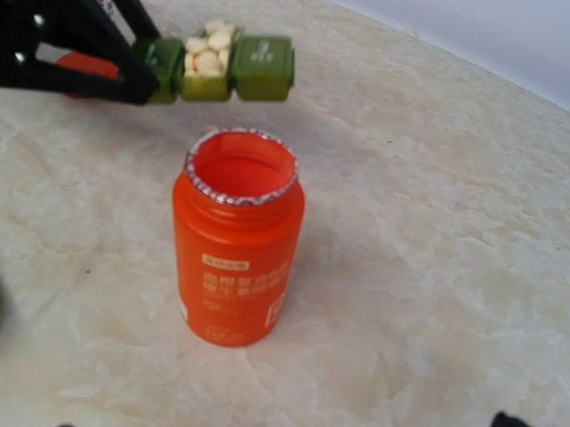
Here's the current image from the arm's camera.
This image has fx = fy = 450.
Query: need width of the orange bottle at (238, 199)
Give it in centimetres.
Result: About 4.8 centimetres.
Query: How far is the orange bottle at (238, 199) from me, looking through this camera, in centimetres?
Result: Looks like 15.3 centimetres.
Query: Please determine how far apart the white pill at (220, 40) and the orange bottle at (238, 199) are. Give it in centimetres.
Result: Somewhere around 11.7 centimetres.
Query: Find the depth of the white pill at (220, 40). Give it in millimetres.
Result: 229 millimetres.
